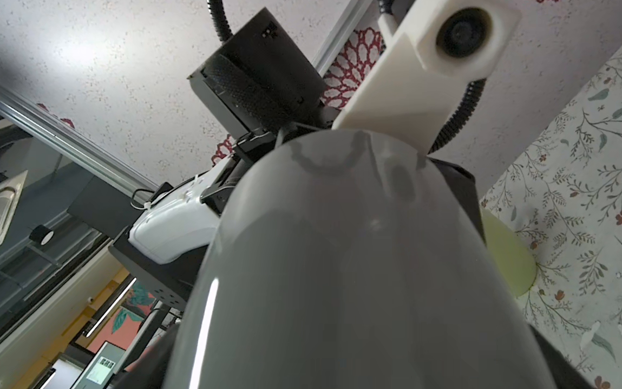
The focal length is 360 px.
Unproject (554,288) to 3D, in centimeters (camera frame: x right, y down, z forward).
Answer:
(28.2, 10.1, 40.8)

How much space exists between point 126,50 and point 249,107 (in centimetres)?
60.2

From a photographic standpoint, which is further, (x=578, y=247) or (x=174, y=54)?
(x=174, y=54)

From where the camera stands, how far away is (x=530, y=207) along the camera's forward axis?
50.1 centimetres

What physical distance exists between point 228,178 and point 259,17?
0.420 feet

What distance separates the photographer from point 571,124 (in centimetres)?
49.9

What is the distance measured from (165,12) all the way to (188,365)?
2.305 feet

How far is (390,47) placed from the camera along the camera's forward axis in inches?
5.12

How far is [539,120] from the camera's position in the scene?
0.614 metres

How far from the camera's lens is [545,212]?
1.548ft

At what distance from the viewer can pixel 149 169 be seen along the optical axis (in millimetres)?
800

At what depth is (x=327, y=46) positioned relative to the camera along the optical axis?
600 millimetres

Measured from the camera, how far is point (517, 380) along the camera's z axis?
0.216ft

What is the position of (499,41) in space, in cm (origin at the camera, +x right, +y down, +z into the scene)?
(7.1, -5.3, 12.2)

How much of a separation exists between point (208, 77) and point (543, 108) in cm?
62.7

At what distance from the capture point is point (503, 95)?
608 millimetres

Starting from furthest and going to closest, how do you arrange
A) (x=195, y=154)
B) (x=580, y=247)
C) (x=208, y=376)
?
(x=195, y=154)
(x=580, y=247)
(x=208, y=376)

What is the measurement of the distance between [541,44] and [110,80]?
79.6 centimetres

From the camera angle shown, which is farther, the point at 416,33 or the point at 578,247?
the point at 578,247

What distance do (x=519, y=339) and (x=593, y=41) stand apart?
0.695 metres

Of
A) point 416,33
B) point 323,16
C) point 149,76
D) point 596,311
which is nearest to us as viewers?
point 416,33

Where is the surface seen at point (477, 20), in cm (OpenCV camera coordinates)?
(6.1, -6.0, 12.0)

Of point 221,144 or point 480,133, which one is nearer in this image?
point 480,133
